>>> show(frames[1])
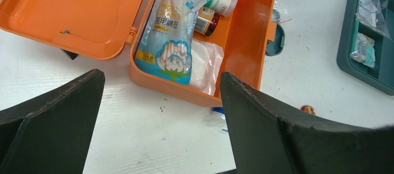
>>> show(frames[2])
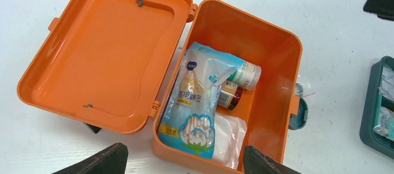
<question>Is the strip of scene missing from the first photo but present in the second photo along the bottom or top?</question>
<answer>top</answer>
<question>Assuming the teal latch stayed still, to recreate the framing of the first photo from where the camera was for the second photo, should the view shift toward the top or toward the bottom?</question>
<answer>toward the bottom</answer>
